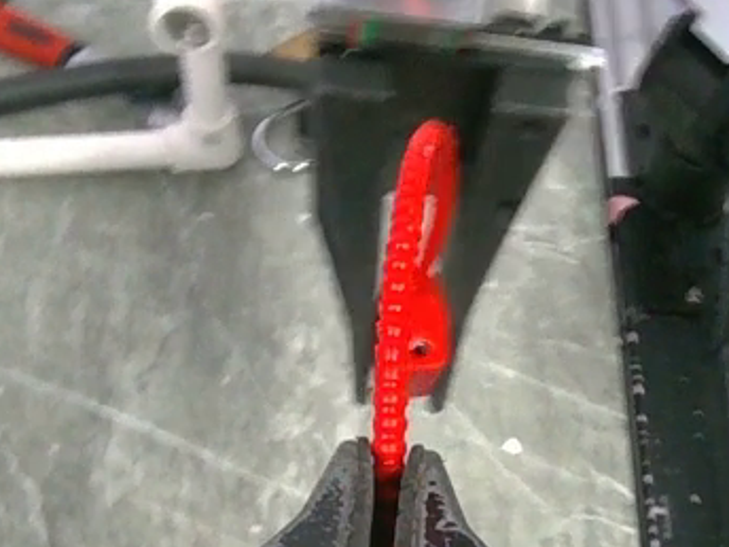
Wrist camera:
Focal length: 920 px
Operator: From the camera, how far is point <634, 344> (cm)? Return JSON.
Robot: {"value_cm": 58.9}
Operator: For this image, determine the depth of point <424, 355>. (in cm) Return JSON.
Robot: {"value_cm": 29.0}
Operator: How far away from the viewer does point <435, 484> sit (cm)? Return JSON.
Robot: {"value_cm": 12.1}
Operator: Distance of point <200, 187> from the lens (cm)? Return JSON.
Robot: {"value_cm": 66.4}
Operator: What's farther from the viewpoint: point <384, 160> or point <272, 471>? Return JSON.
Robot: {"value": "point <272, 471>"}
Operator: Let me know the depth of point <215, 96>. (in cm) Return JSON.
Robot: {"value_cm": 61.4}
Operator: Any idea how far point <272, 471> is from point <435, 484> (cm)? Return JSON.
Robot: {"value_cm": 43.6}
